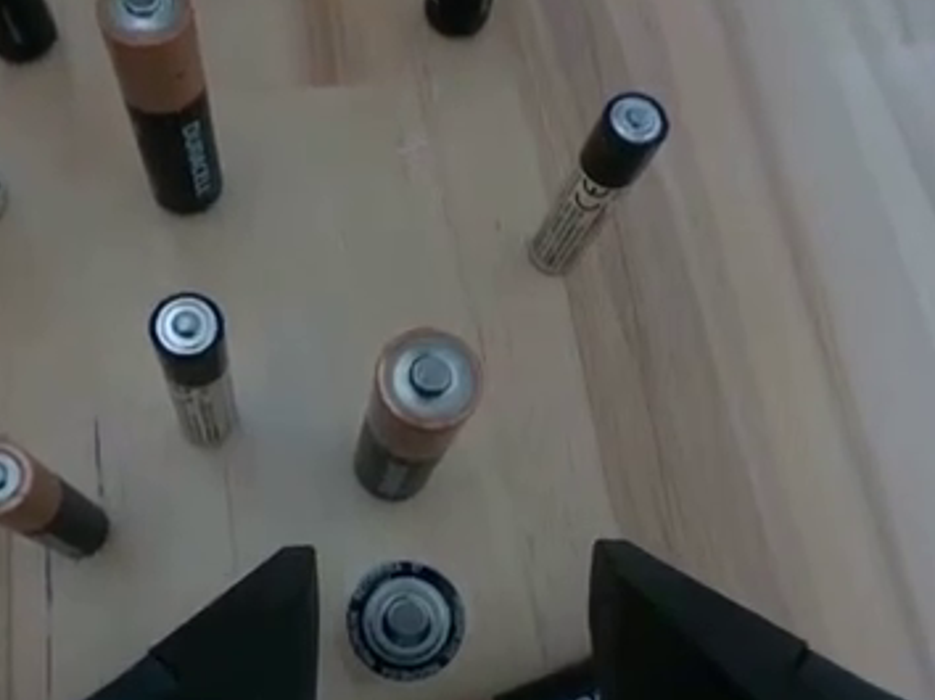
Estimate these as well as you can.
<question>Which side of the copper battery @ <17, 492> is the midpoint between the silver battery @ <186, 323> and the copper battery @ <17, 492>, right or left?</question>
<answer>Right</answer>
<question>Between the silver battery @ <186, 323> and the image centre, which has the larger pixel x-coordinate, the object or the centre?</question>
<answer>The centre</answer>
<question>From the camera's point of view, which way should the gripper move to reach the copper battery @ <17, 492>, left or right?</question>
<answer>Left</answer>
